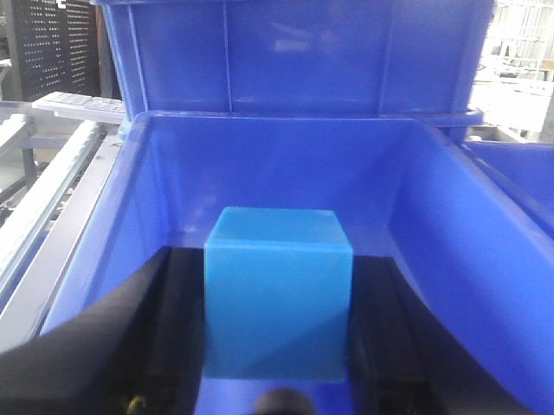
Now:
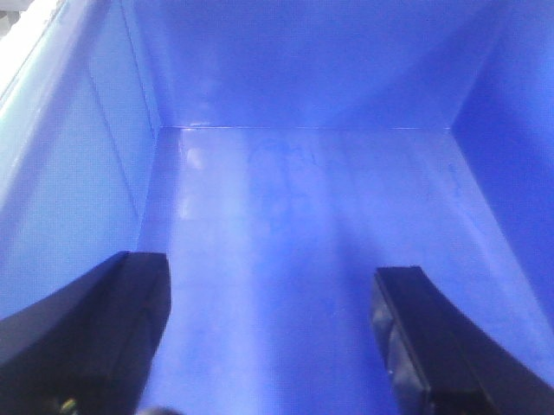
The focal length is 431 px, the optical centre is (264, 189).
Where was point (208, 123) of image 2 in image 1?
[206, 227]
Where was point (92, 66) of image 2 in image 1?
[135, 187]
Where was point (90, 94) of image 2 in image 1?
[134, 204]
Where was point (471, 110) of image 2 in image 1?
[398, 212]
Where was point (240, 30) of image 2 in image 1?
[229, 162]
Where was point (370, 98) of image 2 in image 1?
[324, 205]
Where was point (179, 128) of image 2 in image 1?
[184, 231]
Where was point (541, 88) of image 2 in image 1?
[432, 194]
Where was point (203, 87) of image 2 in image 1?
[203, 201]
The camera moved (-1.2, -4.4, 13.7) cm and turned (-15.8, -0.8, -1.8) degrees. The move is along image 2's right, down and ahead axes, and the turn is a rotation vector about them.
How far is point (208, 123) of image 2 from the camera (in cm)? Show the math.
Same point in image 1: (206, 227)
Lens distortion: small
With the camera's turn undone = (206, 227) rotated by (15.8, 0.8, 1.8) degrees = (212, 105)
Shift in y = 105 - 123 = -18 px
Pixels from centre = 105 - 189 = -84 px
Depth = (focal length * move down - pixels from centre * move ahead) / shift = (431 * (-4.4) - (-84) * 13.7) / (-18) = (-1896.4 - (-1150.8)) / (-18) = -745.6 / (-18) = 41.4 cm
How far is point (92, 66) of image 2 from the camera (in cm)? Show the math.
Same point in image 1: (135, 187)
Lens distortion: small
With the camera's turn undone = (135, 187) rotated by (15.8, 0.8, 1.8) degrees = (138, 61)
Shift in x = 138 - 92 = 46 px
Pixels from centre = 138 - 264 = -126 px
Depth = (focal length * move right - pixels from centre * move ahead) / shift = (431 * (-1.2) - (-126) * 13.7) / 46 = (-517.2 - (-1726.2)) / 46 = 1209 / 46 = 26.3 cm
